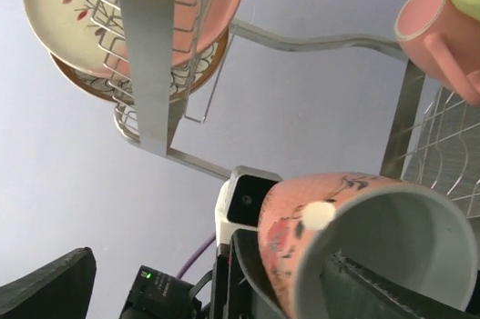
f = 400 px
For the fingertips to be even with the mug @ (x=464, y=54), the arm must advance 10.7 inches.
Relative to my fingers, the mug @ (x=464, y=54) is on my right.
